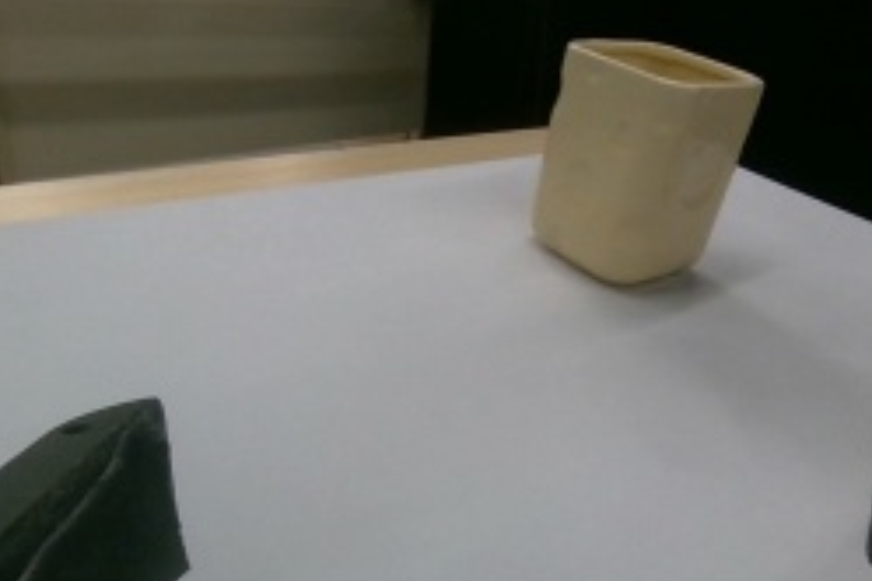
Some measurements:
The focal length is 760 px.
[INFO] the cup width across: 0.097m
